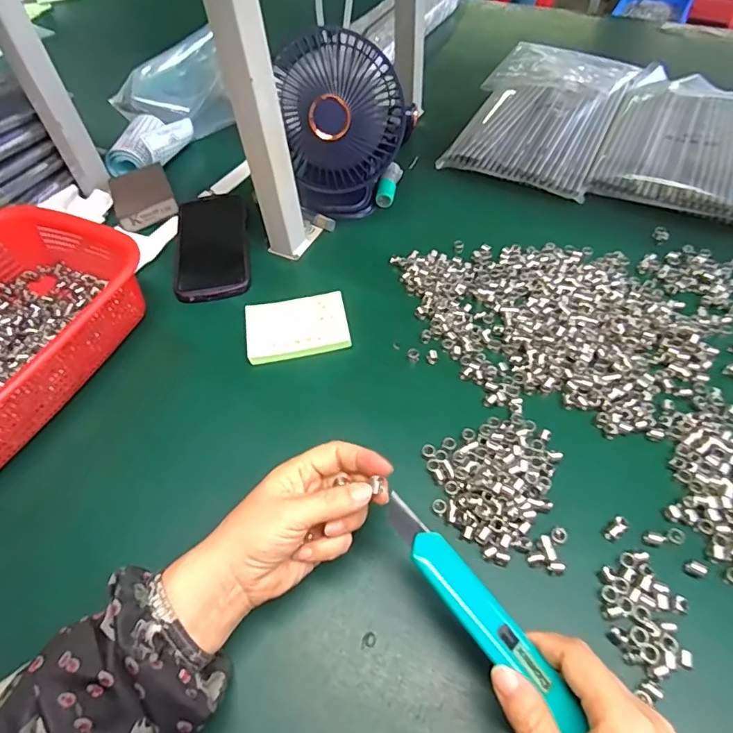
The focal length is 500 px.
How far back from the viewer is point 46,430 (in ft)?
1.44

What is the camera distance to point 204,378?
0.47 metres

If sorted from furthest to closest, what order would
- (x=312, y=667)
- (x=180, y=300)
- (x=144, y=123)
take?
(x=144, y=123), (x=180, y=300), (x=312, y=667)

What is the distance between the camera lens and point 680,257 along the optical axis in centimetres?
52.4

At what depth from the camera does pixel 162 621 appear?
280mm

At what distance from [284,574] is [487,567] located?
141 mm

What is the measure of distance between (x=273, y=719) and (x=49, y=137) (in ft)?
2.21

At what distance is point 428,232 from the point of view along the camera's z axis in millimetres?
579

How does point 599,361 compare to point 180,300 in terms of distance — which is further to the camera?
point 180,300

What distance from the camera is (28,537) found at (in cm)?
40.4

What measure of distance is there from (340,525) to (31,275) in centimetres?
47.0

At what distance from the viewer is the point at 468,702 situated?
30.1cm

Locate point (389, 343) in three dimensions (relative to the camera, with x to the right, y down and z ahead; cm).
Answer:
(2.2, -2.1, 47.6)

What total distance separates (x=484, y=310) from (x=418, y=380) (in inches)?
4.04

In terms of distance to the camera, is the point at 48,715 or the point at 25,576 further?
the point at 25,576

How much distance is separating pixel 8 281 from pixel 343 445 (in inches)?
17.62

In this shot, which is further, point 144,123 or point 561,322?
point 144,123

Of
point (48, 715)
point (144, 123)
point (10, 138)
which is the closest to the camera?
point (48, 715)

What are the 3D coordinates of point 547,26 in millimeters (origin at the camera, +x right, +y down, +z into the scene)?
(344, -648, 952)

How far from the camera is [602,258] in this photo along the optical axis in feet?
1.74

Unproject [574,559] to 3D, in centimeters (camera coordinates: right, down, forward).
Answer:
(14.4, 13.4, 34.7)

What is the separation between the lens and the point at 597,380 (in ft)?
1.42

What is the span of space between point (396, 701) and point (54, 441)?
0.35 m
